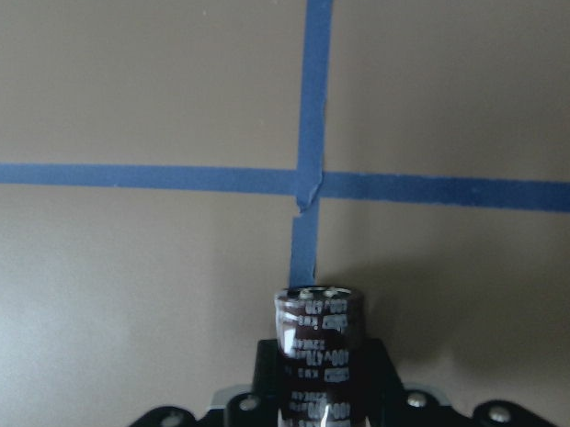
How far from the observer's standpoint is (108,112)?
18.8 cm

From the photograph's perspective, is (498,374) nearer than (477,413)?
No

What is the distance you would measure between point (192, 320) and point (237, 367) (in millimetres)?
27

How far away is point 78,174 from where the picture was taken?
0.635 ft

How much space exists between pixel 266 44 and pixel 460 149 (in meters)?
0.083

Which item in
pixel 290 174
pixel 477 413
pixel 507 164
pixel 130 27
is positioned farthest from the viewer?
pixel 130 27

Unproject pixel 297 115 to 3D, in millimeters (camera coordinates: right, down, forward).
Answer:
(5, -38, 162)

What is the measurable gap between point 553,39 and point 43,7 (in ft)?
0.699

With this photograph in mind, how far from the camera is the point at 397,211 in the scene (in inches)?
5.98

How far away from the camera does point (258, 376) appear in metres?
0.130

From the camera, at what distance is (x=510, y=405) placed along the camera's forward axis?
0.347 feet

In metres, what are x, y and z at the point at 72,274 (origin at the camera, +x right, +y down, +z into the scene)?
(-0.098, 0.028, 0.196)

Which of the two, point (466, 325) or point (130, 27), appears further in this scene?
point (130, 27)

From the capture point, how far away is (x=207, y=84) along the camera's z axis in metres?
0.173

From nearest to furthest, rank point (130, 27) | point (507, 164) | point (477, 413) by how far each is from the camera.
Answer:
point (477, 413), point (507, 164), point (130, 27)

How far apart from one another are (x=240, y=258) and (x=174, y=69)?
8.4cm

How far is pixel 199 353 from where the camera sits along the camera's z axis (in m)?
0.177

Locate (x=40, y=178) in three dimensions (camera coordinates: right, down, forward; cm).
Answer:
(-11.5, -1.6, 20.0)

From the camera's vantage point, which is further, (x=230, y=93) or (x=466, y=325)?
(x=230, y=93)

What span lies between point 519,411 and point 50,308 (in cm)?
19.3

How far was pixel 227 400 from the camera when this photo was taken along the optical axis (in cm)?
11.7

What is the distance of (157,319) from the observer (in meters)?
0.183
